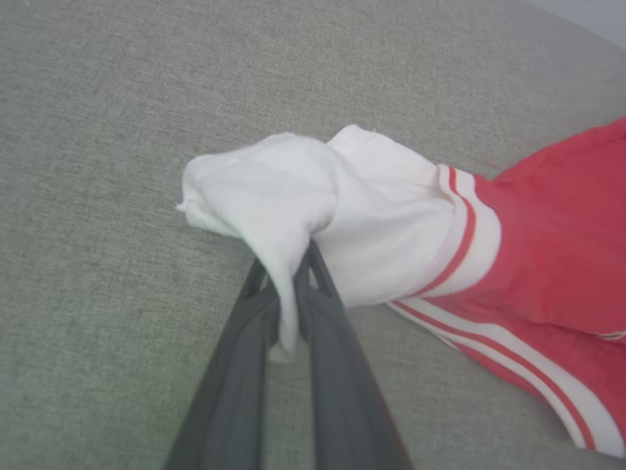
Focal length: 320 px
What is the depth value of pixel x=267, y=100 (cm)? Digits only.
16.9
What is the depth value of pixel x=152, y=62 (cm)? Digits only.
16.1
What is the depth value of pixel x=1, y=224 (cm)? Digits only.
11.8
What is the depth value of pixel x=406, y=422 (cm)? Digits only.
13.8
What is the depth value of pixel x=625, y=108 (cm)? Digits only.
26.2
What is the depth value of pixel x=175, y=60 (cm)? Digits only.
16.4
